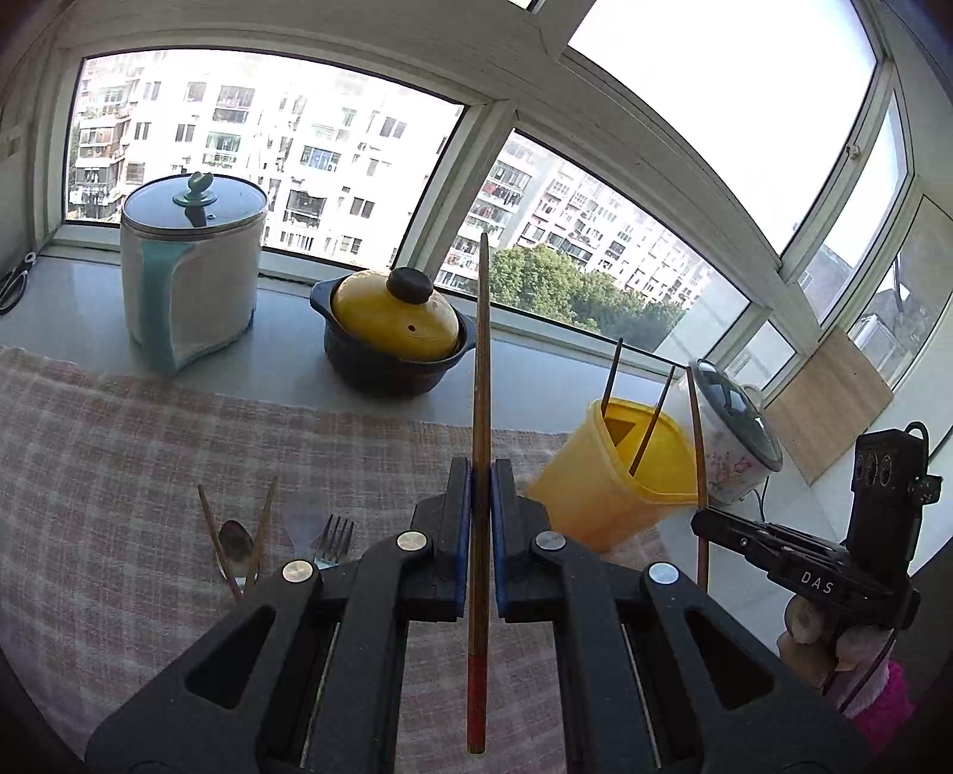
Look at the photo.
Q: If the photo were rotated 180 degrees, which side would the white pot @ x=190, y=234 end up on, left or right?
A: right
Q: If every pixel's x were replaced by width minus x, which side would the white pot @ x=190, y=234 land on, right or left?
A: right
